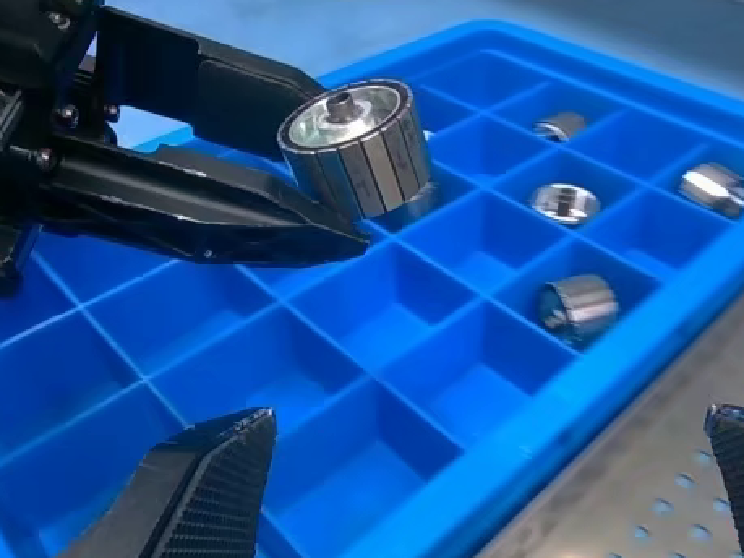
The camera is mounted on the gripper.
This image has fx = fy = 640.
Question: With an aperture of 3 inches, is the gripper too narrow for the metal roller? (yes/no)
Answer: No

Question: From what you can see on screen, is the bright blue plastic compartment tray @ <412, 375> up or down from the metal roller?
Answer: down

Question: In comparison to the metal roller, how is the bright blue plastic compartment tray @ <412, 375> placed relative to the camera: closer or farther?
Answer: farther

